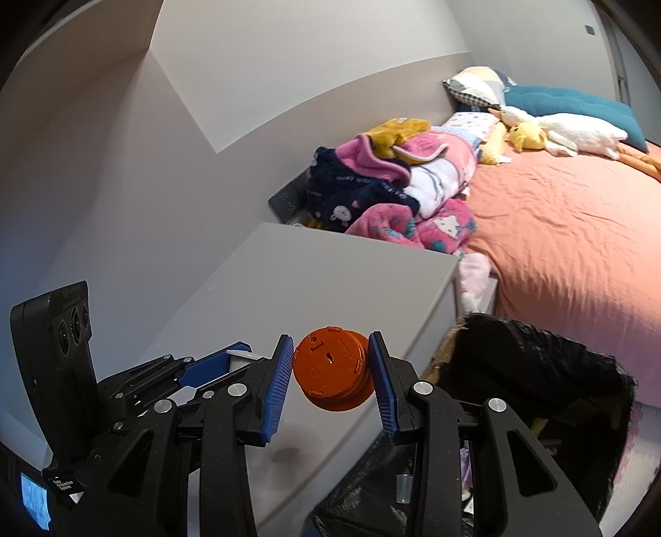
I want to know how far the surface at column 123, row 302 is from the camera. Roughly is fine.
43 cm.
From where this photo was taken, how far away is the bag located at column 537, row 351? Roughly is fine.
26 cm.
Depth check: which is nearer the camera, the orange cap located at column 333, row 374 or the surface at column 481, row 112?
The orange cap located at column 333, row 374.
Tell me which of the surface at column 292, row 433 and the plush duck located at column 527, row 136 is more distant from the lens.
The plush duck located at column 527, row 136.
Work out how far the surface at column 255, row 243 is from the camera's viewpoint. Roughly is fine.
58 cm.
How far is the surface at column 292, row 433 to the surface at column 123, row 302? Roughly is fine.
49 cm.
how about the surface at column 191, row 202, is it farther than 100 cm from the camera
No.
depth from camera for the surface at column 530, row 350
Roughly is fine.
26 cm.
